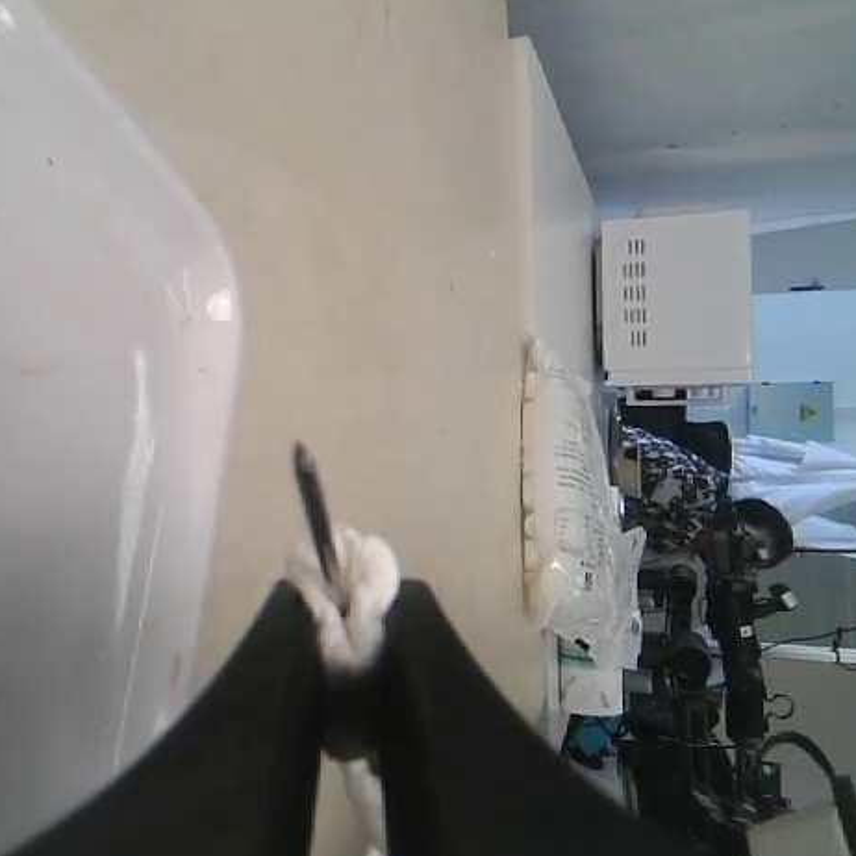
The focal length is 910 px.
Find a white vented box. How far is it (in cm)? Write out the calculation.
Position in the image: (673, 276)
Edge pixels: (674, 216), (676, 386)
Size in the image = sqrt((676 - 674)**2 + (386 - 216)**2) = 170 px
True size ~ 28.8 cm
Distance from the camera = focal length * true size / size in the image = 910 * 28.8 / 170 = 154.2 cm
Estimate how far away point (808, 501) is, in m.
3.544
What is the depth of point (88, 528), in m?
0.218
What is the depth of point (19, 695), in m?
0.193
